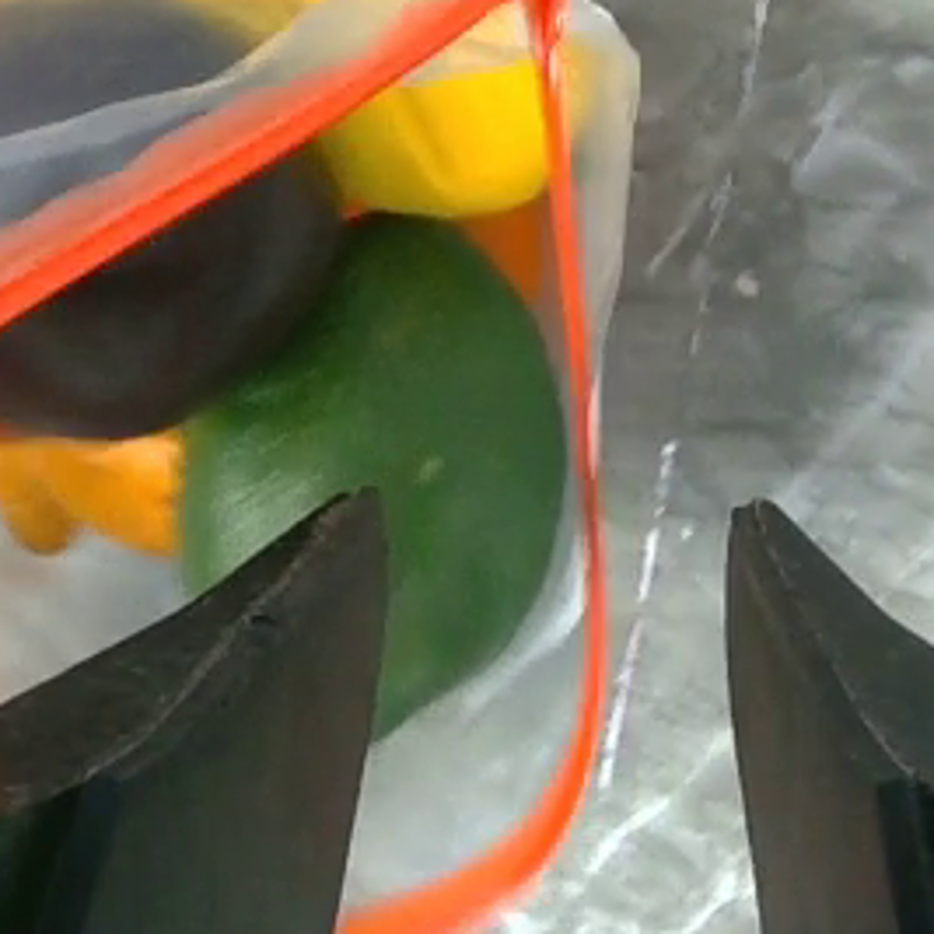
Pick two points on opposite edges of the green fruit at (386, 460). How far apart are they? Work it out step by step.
True size ≈ 5.5 cm
Endpoints: (270, 363), (541, 590)
Size in the image = √((541 - 270)² + (590 - 363)²) = 354 px
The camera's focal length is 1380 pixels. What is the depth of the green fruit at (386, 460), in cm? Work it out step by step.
Distance from the camera = focal length · true size / size in the image = 1380 · 5.5 / 354 = 21.4 cm
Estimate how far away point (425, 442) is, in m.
0.205
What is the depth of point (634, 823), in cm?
34.9
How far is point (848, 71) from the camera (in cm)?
26.1
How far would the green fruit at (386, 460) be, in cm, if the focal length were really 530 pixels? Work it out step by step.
Distance from the camera = focal length · true size / size in the image = 530 · 5.5 / 354 = 8.2 cm
